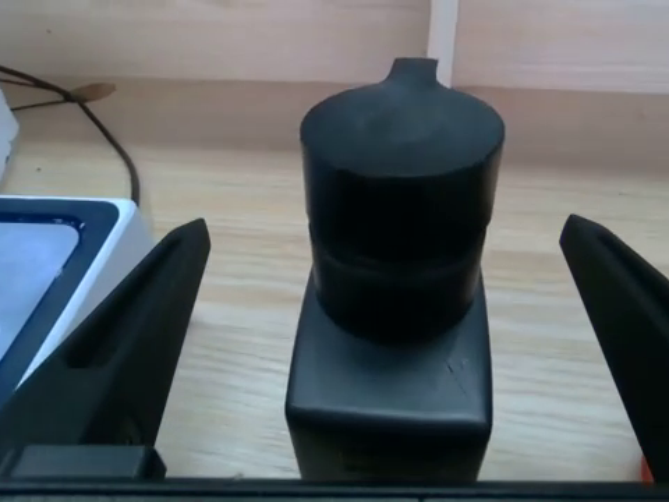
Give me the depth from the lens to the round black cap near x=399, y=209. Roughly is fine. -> Approx. 7cm
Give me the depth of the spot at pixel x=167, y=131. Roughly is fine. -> Approx. 40cm
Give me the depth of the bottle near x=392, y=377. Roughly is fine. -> Approx. 8cm
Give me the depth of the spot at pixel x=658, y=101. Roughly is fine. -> Approx. 36cm
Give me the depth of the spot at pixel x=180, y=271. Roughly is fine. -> Approx. 11cm
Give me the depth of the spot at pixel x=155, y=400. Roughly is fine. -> Approx. 9cm
